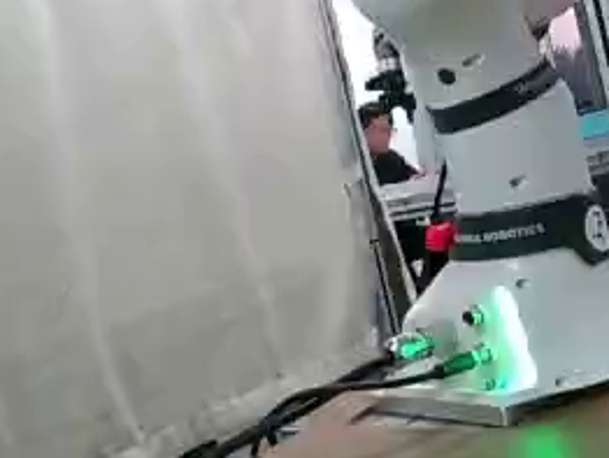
(1) Which lies at the greater depth: the surface at (208, 426) or the surface at (538, 31)?
Solution: The surface at (208, 426)
(2) camera distance: the surface at (526, 108) less than the surface at (131, 89)?
Solution: Yes
(3) Any idea how far the surface at (377, 326) is from the surface at (15, 242)?
Solution: 0.73 m
(4) Measure the straight-line distance from the surface at (208, 426) to the surface at (240, 331).
Solution: 0.16 m
(5) What distance separates the surface at (15, 242) from the camera?
Solution: 1.28 m
(6) Guess how far the surface at (377, 326) is from the lens.
Solution: 1.74 m
(7) Does the gap between the lens and the surface at (240, 331) exceed 3.3 m?
Solution: No
